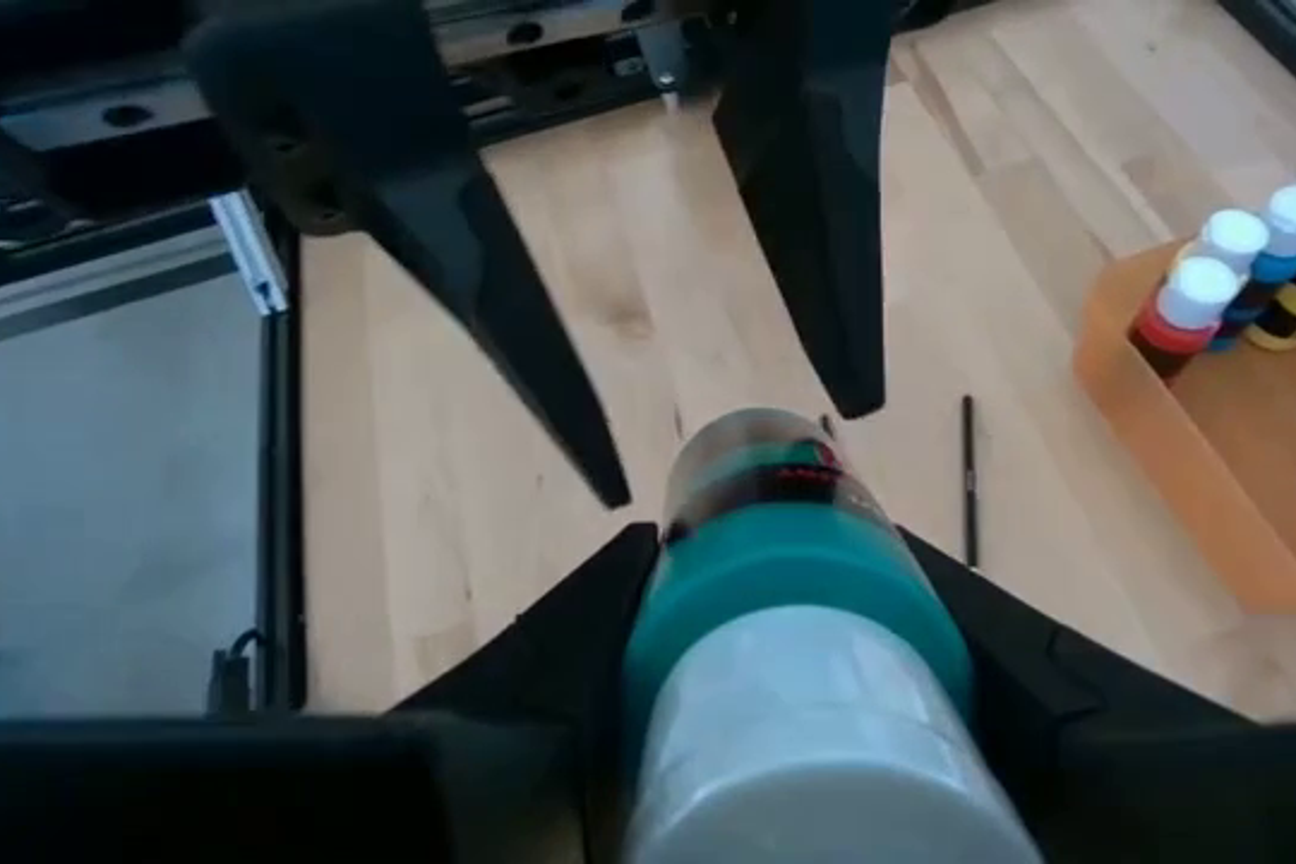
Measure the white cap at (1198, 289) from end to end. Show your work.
Physical span ≈ 3.3 cm
Edges: (1176, 324), (1218, 260)
Span in pixels = √((1218 - 1176)² + (324 - 260)²) = 77 px
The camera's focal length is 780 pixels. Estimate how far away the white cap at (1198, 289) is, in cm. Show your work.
Distance from the camera = focal length · physical span / span in pixels = 780 · 3.3 / 77 = 33.4 cm
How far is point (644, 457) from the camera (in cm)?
45.9
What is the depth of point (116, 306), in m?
1.73
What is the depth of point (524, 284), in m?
0.11
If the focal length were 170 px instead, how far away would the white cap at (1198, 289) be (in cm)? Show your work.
Distance from the camera = focal length · physical span / span in pixels = 170 · 3.3 / 77 = 7.3 cm
